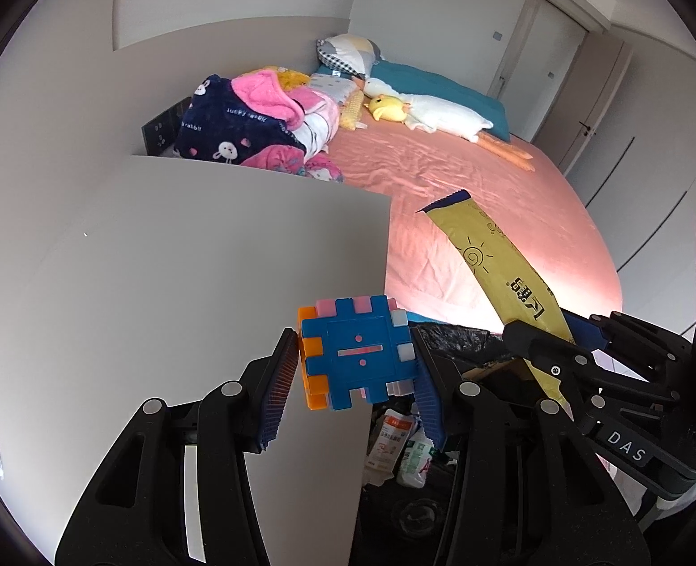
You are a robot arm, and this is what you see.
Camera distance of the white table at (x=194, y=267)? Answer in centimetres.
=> 27 cm
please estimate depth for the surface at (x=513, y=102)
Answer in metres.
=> 2.82 m
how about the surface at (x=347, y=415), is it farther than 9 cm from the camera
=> yes
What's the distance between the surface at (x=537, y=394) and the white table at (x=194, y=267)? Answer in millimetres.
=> 526 mm
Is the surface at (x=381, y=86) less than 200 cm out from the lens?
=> yes
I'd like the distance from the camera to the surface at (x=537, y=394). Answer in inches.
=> 14 in
